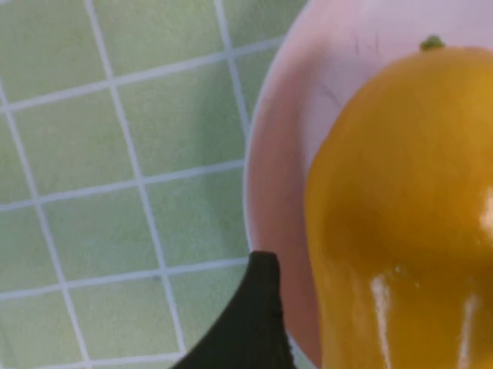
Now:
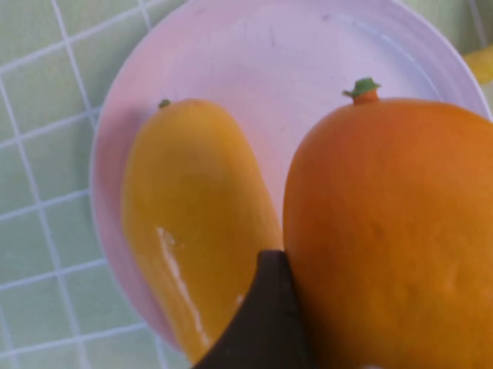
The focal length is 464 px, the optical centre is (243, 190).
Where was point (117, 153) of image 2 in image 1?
[281, 118]
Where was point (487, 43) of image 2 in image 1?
out of view
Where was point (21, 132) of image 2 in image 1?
[116, 74]
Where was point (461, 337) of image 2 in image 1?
out of view
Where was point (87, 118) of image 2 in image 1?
[224, 61]
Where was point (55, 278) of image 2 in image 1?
[156, 279]
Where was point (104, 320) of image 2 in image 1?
hidden
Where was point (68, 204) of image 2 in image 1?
[183, 181]
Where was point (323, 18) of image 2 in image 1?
out of view
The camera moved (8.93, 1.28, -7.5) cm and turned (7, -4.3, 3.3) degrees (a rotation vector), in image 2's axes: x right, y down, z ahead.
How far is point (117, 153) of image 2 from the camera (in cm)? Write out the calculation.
Same point in image 1: (281, 118)
Lens distortion: small
Corrected for the turn = (281, 118) rotated by (-7, 4.3, -3.3) degrees = (313, 172)
Parallax in x = 313 - 117 = 196 px
Pixels from centre = 313 - 243 = 70 px
Depth = (focal length · move right - pixels from centre · move ahead) / parallax = (464 · 8.93 - 70 · (-7.5)) / 196 = (4143.52 - (-525)) / 196 = 4668.52 / 196 = 23.8 cm
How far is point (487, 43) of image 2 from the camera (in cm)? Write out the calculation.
Same point in image 1: out of view, so can't triangulate
Depth by eye ≈ 20.2 cm
